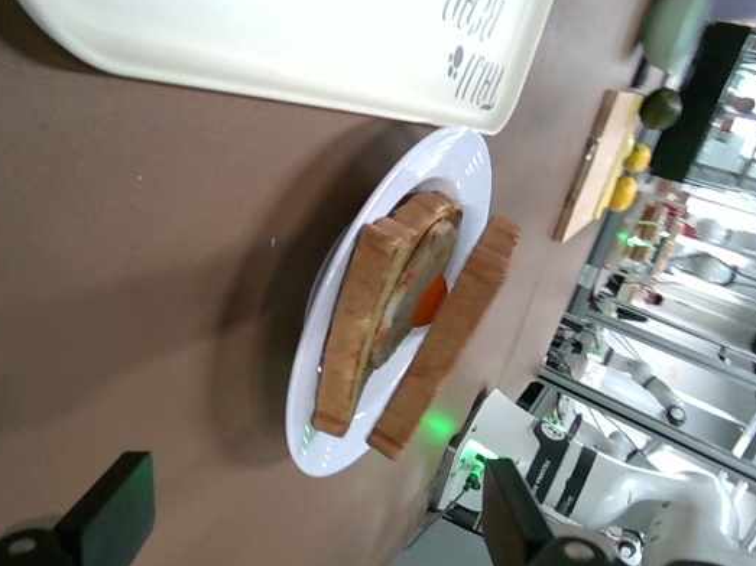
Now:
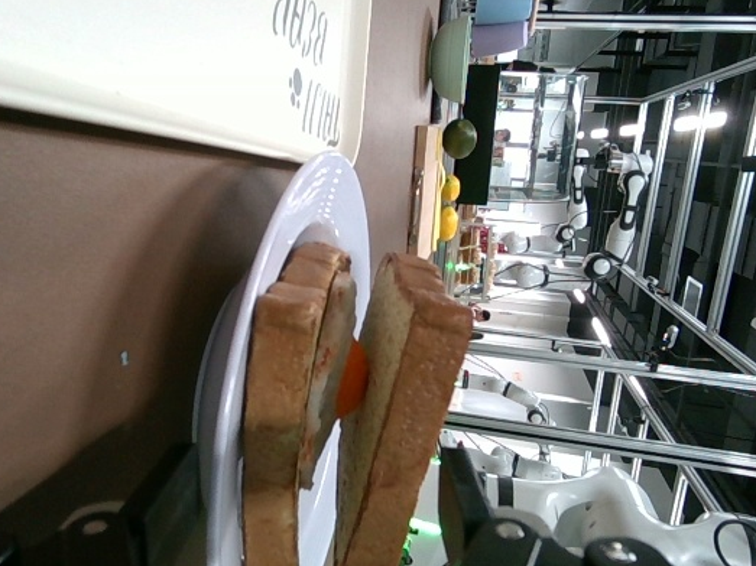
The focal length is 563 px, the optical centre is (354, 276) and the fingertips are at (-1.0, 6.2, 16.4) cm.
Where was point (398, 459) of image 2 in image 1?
[429, 360]
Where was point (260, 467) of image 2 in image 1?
[340, 336]
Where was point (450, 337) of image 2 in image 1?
[482, 285]
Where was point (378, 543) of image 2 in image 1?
[403, 412]
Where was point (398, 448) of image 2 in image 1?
[431, 352]
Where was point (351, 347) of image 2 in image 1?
[436, 278]
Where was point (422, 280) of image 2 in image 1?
[496, 242]
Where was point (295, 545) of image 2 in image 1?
[352, 396]
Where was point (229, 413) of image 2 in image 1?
[324, 293]
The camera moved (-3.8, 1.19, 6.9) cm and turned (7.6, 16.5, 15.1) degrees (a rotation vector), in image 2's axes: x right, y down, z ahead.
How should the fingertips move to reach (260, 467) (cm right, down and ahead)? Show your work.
Match in image 1: (340, 336)
Lens distortion: small
Without the rotation = (340, 336) rotated by (-7.6, -16.5, -15.1) degrees = (199, 441)
Parallax in x = 199 - 260 = -61 px
Pixels from centre = 199 - 354 = -155 px
Depth = (focal length * move right - pixels from centre * move ahead) / parallax = (563 * (-3.8) - (-155) * 6.9) / (-61) = (-2139.4 - (-1069.5)) / (-61) = -1069.9 / (-61) = 17.5 cm
Right of the camera = (x - centre x) * depth / focal length = (260 - 354) * 17.5 / 563 = -2.9 cm
Down from the camera = (y - centre y) * depth / focal length = (467 - 276) * 17.5 / 563 = 5.9 cm
Offset = (right, down, depth) - fingertips = (-2.9, 5.9, 17.5) - (-1.0, 6.2, 16.4) = (-1.9, -0.3, 1.1) cm
Would the fingertips close on that exact spot? maybe
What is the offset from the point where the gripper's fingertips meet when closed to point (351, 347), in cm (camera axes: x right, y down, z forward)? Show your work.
Match in image 1: (436, 278)
Lens distortion: small
Without the rotation = (436, 278) rotated by (-7.6, -16.5, -15.1) degrees = (282, 353)
Parallax in x = 282 - 351 = -69 px
Pixels from centre = 282 - 354 = -72 px
Depth = (focal length * move right - pixels from centre * move ahead) / parallax = (563 * (-3.8) - (-72) * 6.9) / (-69) = (-2139.4 - (-496.8)) / (-69) = -1642.6 / (-69) = 23.8 cm
Right of the camera = (x - centre x) * depth / focal length = (351 - 354) * 23.8 / 563 = -0.1 cm
Down from the camera = (y - centre y) * depth / focal length = (347 - 276) * 23.8 / 563 = 3.0 cm
Offset = (right, down, depth) - fingertips = (-0.1, 3.0, 23.8) - (-1.0, 6.2, 16.4) = (0.9, -3.2, 7.4) cm
Would the fingertips close on that exact spot? no
